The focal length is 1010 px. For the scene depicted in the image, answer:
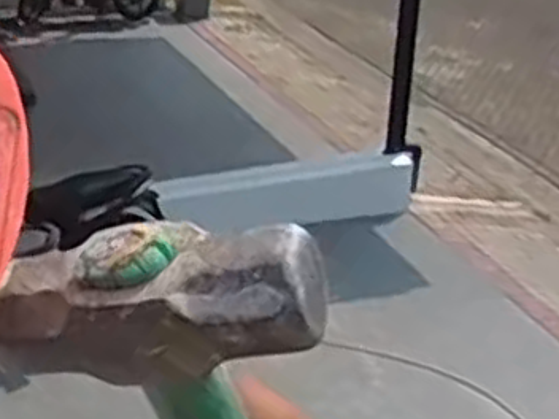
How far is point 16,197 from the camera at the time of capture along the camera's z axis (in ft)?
0.914

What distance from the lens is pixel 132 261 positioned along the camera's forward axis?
268mm

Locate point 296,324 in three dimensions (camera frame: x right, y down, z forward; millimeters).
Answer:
(4, 30, 264)

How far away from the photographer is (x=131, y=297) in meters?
0.266

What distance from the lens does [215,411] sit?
12.02 inches

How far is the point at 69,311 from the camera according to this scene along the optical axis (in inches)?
10.71

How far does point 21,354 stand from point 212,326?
5.9 cm

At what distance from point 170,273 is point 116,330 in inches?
0.85

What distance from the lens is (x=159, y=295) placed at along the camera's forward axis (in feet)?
0.867

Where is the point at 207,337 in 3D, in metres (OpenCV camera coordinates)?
(-0.019, 0.034, 0.269)

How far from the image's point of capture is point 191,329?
0.268 meters

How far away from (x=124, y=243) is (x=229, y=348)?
0.040 m

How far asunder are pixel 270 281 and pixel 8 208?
0.250ft

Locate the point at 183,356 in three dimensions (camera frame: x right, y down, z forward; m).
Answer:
(-0.026, 0.040, 0.275)

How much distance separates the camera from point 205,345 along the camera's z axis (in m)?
0.271

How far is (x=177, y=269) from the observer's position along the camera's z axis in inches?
10.67
